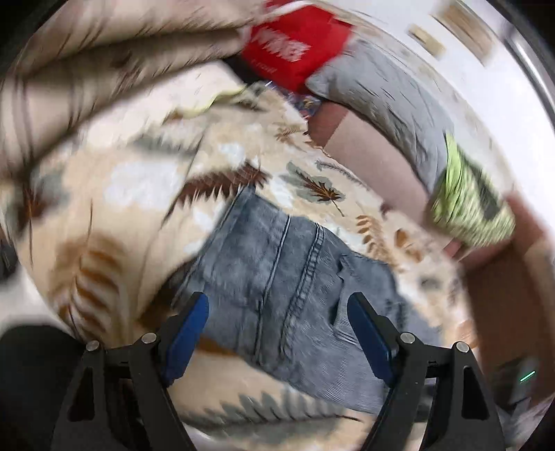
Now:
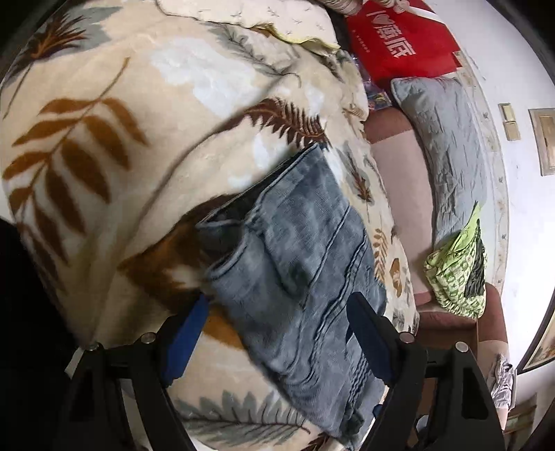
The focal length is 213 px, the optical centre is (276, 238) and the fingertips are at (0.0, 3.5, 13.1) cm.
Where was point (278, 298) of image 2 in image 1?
[233, 309]
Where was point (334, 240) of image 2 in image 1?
[282, 252]
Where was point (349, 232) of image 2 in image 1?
[296, 238]
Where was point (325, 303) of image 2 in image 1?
[285, 302]
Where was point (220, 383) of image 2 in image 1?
[232, 387]
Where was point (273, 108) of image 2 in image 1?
[194, 186]
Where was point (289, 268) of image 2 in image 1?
[242, 288]
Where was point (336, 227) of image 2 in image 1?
[279, 241]
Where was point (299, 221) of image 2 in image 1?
[239, 254]
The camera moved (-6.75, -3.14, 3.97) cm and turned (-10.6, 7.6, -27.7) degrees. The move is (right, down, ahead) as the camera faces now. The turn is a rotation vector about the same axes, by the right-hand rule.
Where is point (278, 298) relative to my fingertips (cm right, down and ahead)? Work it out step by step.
Same point in image 1: (233, 309)
Lens distortion: small
Corrected for the turn = (233, 309) rotated by (10.6, -7.6, 27.7) degrees = (186, 236)
Parallax in x = 186 - 278 = -92 px
Pixels from centre = 186 - 276 = -90 px
Depth = (focal length * move right - pixels from centre * move ahead) / parallax = (213 * (-6.75) - (-90) * 3.97) / (-92) = (-1437.75 - (-357.3)) / (-92) = -1080.45 / (-92) = 11.7 cm
Right of the camera = (x - centre x) * depth / focal length = (278 - 276) * 11.7 / 213 = 0.1 cm
Down from the camera = (y - centre y) * depth / focal length = (298 - 238) * 11.7 / 213 = 3.3 cm
From the fingertips = (right, down, depth) - fingertips = (0.1, 3.3, 11.7) - (0.0, 3.5, 13.1) = (0.1, -0.2, -1.4) cm
Would the fingertips close on that exact spot? yes
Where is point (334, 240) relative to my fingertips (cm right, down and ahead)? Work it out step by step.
Same point in image 1: (282, 252)
Lens distortion: small
Corrected for the turn = (282, 252) rotated by (10.6, -7.6, 27.7) degrees = (257, 208)
Parallax in x = 257 - 334 = -77 px
Pixels from centre = 257 - 276 = -19 px
Depth = (focal length * move right - pixels from centre * move ahead) / parallax = (213 * (-6.75) - (-19) * 3.97) / (-77) = (-1437.75 - (-75.43)) / (-77) = -1362.32 / (-77) = 17.7 cm
Right of the camera ~ 5.0 cm
Down from the camera ~ 0.2 cm
From the fingertips = (right, down, depth) - fingertips = (5.0, 0.2, 17.7) - (0.0, 3.5, 13.1) = (5.0, -3.3, 4.6) cm
Would the fingertips close on that exact spot? no
